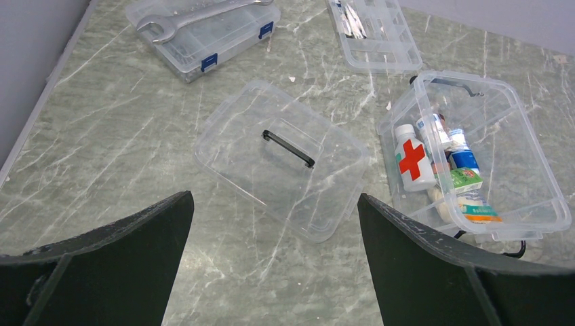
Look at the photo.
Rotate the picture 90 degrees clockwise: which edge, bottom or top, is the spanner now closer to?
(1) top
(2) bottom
(1) top
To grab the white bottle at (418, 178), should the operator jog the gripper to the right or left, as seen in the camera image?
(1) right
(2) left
(1) right
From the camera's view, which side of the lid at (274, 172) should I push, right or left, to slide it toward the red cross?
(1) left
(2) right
(1) left
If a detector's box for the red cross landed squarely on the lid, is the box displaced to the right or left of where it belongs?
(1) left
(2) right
(1) left
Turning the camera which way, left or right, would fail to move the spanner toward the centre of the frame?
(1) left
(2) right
(2) right
